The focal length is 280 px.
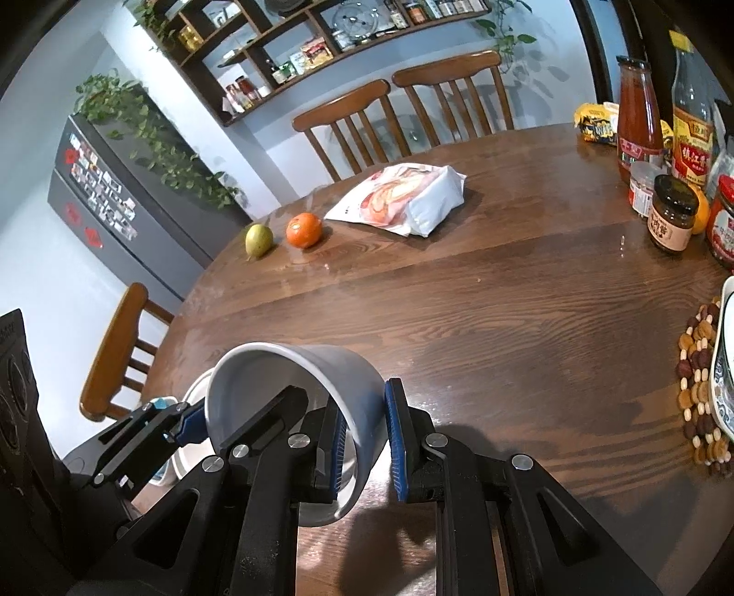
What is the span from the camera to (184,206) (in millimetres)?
1096

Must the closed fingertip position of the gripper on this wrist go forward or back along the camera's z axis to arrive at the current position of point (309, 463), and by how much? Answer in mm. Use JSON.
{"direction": "back", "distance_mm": 56}

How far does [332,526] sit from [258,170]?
148.2cm

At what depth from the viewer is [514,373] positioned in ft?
0.66

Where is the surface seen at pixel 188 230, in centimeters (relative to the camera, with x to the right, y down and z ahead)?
(-84.4, -40.4, 112.8)

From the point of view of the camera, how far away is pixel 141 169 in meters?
0.86

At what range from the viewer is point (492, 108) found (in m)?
0.90

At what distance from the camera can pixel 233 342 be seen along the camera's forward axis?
0.40 metres

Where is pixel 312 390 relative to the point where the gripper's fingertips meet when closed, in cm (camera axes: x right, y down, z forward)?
(-2.9, 0.4, 1.6)

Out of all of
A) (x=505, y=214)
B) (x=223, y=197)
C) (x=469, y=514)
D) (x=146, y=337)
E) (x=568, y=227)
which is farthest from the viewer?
(x=146, y=337)

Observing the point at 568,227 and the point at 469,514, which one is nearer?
the point at 469,514

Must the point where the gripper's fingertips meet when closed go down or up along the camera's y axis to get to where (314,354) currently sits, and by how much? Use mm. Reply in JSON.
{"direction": "up", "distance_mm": 22}

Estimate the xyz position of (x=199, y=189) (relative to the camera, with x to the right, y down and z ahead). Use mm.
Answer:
(-816, -621, 1130)

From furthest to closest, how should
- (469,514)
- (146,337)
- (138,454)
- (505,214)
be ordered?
1. (146,337)
2. (505,214)
3. (138,454)
4. (469,514)

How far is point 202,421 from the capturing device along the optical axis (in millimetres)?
117

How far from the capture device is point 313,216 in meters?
0.43

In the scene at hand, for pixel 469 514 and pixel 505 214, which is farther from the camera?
pixel 505 214

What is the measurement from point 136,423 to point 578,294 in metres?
0.34

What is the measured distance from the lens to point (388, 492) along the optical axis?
19.1 cm

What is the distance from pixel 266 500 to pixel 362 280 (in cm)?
30.5

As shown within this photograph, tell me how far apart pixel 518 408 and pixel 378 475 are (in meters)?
0.12

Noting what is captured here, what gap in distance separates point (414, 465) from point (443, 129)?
128.0 cm

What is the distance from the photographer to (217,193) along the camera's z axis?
4.025ft

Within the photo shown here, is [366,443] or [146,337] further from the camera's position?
[146,337]

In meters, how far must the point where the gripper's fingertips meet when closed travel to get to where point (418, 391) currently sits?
0.12

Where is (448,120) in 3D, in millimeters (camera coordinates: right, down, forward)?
(332, -767, 890)

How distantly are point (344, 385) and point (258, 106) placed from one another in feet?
4.61
